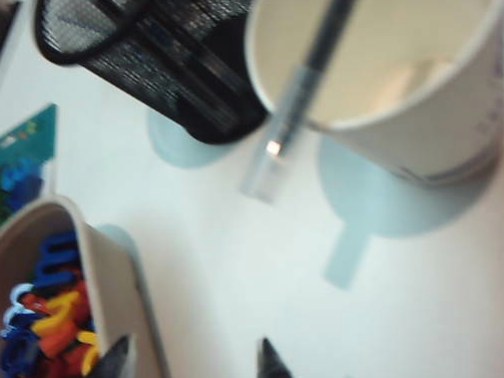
(1) Identify whether the container at pixel x=144, y=28 is left or right of the gripper in the image.
Solution: Left.
(2) Identify whether the pen at pixel x=310, y=71 is left or right of the gripper in the image.
Solution: Right.
(3) Is the gripper going to be short of the container at pixel x=144, y=28 even after moving 5 centimeters in the direction it points? Reply YES or NO.
Solution: YES.
